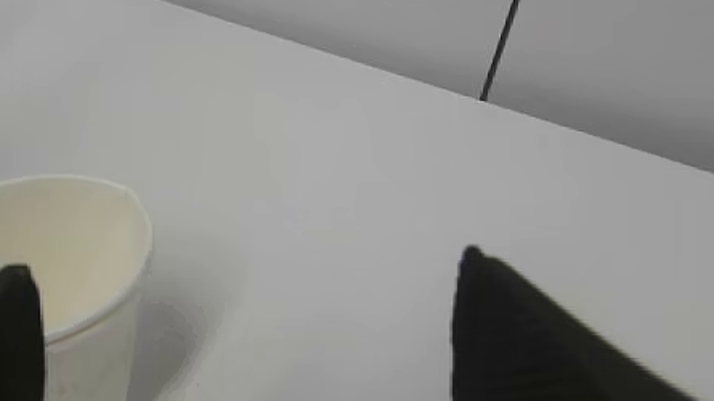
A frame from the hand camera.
Input: How should I move, left or right, to get my gripper in line with the cup @ 81,230?
(A) left
(B) right
Output: (A) left
Input: How far ahead of the fingertips is the cup @ 81,230, measured along the gripper's pointing direction?
(A) 28 cm
(B) 14 cm
Output: (B) 14 cm
